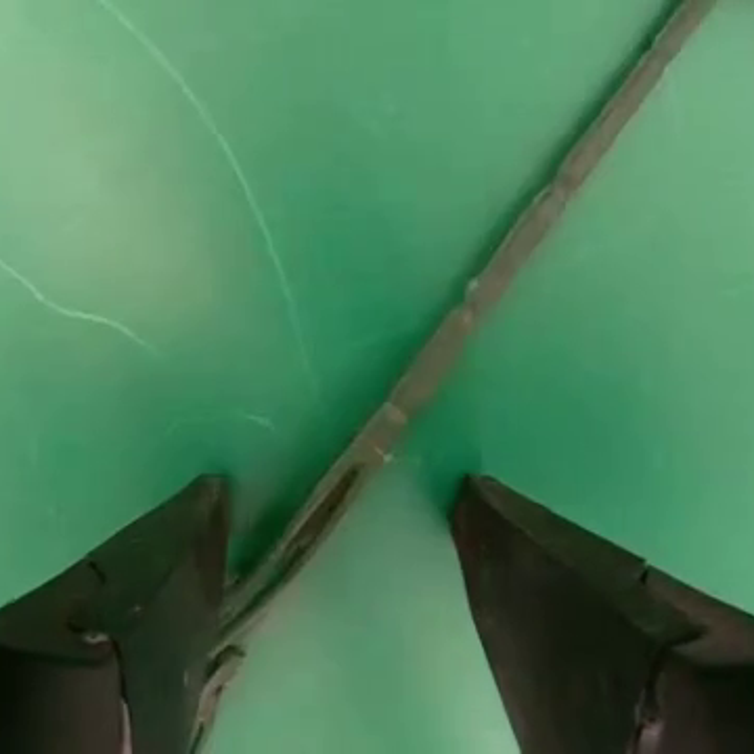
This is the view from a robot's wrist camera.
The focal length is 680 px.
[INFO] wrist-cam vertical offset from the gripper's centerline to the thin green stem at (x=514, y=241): Up: 41 mm
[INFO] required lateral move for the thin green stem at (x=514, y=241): Right
